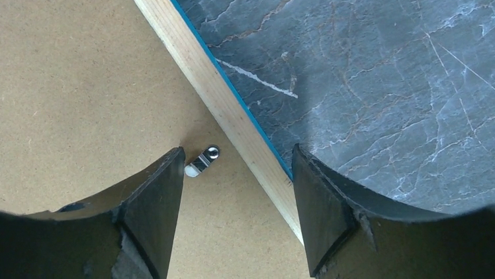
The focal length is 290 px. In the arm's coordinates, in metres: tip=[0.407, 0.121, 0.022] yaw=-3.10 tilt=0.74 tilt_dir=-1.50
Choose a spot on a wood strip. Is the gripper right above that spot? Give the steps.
Wood strip: pixel (190, 54)
Going straight down, the gripper lands at: (237, 151)
Gap right in the image ≈ -0.024 m
Gap up in the image ≈ 0.051 m
Image right, in the arm's axes = (cos(yaw), sin(yaw)) = (cos(-3.10), sin(-3.10)) = (-0.999, -0.042)
Image up, in the arm's axes = (-sin(yaw), cos(yaw)) = (0.042, -0.999)
Move = gap right × image right + gap up × image up = -0.024 × (-0.999, -0.042) + 0.051 × (0.042, -0.999) = (0.026, -0.050) m
Target = tip + move = (0.407, 0.121) + (0.026, -0.050) = (0.433, 0.071) m
Length of the move = √(0.026² + (-0.050)²) = 0.056 m
Lined up (within 0.02 m)? 0.056 ≥ 0.02, so no
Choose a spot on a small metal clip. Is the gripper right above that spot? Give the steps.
Small metal clip: pixel (208, 156)
Going straight down, the gripper lands at: (237, 151)
Gap right in the image ≈ -0.016 m
Gap up in the image ≈ -0.003 m
Image right, in the arm's axes = (cos(yaw), sin(yaw)) = (cos(-3.10), sin(-3.10)) = (-0.999, -0.042)
Image up, in the arm's axes = (-sin(yaw), cos(yaw)) = (0.042, -0.999)
Move = gap right × image right + gap up × image up = -0.016 × (-0.999, -0.042) + (-0.003) × (0.042, -0.999) = (0.016, 0.004) m
Target = tip + move = (0.407, 0.121) + (0.016, 0.004) = (0.423, 0.125) m
Length of the move = √(0.016² + 0.004²) = 0.016 m
Lined up (within 0.02 m)? 0.016 < 0.02, so yes
